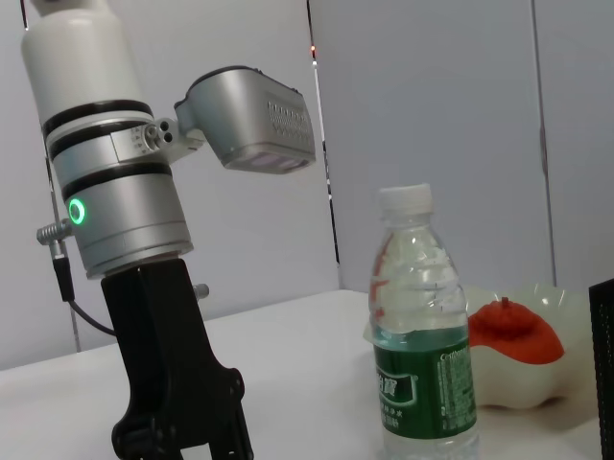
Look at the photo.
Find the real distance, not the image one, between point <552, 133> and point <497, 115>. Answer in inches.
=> 2.8 inches.
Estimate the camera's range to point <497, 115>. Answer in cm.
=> 63.9 centimetres.
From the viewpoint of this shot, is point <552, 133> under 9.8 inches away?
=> Nope.
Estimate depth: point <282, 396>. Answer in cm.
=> 51.4 centimetres.
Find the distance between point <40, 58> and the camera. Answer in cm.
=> 29.9 centimetres.
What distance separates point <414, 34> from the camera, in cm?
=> 72.7 centimetres.
